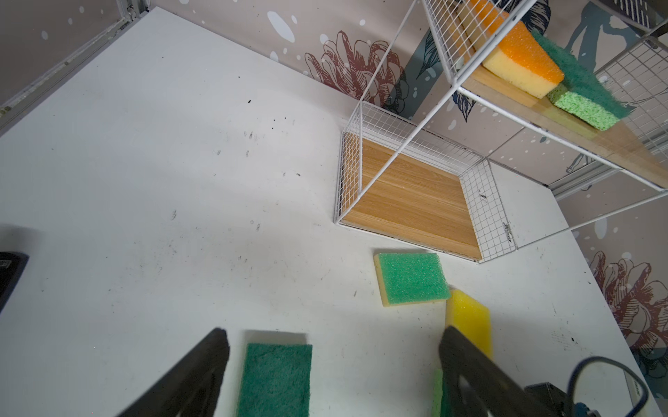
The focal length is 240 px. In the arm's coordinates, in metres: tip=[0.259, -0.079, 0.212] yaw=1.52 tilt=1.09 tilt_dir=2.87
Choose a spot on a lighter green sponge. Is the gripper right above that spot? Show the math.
Lighter green sponge: at (581, 96)
Spot straight below the gripper: (260, 356)
Gap right in the image ≈ 0.224 m
Gap up in the image ≈ 0.185 m
Image right, in the arm's axes = (cos(yaw), sin(yaw)) = (cos(1.52), sin(1.52)) = (0.051, 0.999)
Image up, in the arm's axes = (-sin(yaw), cos(yaw)) = (-0.999, 0.051)
Move = gap right × image right + gap up × image up = 0.224 × (0.051, 0.999) + 0.185 × (-0.999, 0.051) = (-0.173, 0.233) m
Target = tip + move = (0.259, -0.079) + (-0.173, 0.233) = (0.086, 0.154) m
Distance to move = √((-0.173)² + 0.233²) = 0.290 m
Lined up (within 0.02 m)? 0.290 ≥ 0.02, so no
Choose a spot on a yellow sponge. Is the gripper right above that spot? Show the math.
Yellow sponge: at (467, 315)
Spot straight below the gripper: (260, 356)
Gap right in the image ≈ 0.305 m
Gap up in the image ≈ 0.052 m
Image right, in the arm's axes = (cos(yaw), sin(yaw)) = (cos(1.52), sin(1.52)) = (0.051, 0.999)
Image up, in the arm's axes = (-sin(yaw), cos(yaw)) = (-0.999, 0.051)
Move = gap right × image right + gap up × image up = 0.305 × (0.051, 0.999) + 0.052 × (-0.999, 0.051) = (-0.036, 0.307) m
Target = tip + move = (0.259, -0.079) + (-0.036, 0.307) = (0.223, 0.228) m
Distance to move = √((-0.036)² + 0.307²) = 0.309 m
Lined up (within 0.02 m)? 0.309 ≥ 0.02, so no
